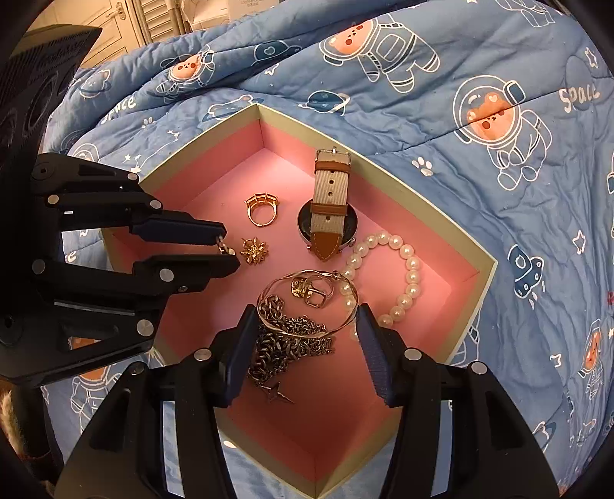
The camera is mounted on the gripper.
required jaw opening for the brown-strap watch = 0.7 in
est. length of the brown-strap watch = 2.4 in
